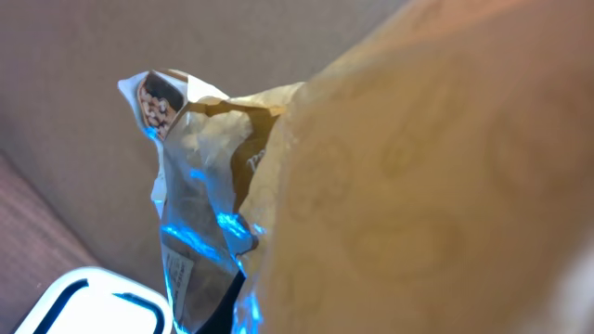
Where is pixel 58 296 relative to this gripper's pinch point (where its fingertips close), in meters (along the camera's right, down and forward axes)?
(-0.147, 0.047, 0.092)

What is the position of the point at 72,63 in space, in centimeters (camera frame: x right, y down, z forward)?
(-19.8, -9.1, 26.6)

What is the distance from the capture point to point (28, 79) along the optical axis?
0.28 m

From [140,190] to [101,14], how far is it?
0.500ft

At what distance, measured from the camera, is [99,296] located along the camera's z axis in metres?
0.20

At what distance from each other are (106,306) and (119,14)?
0.22m

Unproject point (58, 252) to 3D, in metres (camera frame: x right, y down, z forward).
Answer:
(-0.221, 0.082, 0.280)

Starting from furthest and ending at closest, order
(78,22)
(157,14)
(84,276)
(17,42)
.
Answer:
1. (17,42)
2. (78,22)
3. (157,14)
4. (84,276)

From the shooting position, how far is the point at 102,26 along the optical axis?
0.25 m

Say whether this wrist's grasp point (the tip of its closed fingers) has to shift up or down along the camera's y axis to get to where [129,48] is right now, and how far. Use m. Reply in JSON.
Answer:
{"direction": "up", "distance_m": 0.132}

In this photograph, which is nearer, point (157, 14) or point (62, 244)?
point (157, 14)

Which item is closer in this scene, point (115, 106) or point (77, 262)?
point (115, 106)

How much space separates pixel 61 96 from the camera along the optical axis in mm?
277

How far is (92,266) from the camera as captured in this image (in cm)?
29.4

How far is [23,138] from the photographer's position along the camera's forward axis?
30.0 cm

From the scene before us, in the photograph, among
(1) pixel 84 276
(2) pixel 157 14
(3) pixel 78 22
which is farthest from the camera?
(3) pixel 78 22

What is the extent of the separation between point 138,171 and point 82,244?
107mm

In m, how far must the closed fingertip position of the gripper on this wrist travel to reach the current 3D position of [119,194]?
0.25

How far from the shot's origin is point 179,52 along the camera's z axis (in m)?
0.24

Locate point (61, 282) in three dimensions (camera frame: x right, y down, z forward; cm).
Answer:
(-14.9, 7.5, 19.1)

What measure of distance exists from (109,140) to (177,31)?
0.394 feet

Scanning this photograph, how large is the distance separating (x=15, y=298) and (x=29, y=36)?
0.23 m

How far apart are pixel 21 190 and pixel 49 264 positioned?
0.08 metres

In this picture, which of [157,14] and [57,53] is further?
[57,53]

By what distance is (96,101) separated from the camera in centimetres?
26.8

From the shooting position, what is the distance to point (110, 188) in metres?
0.28
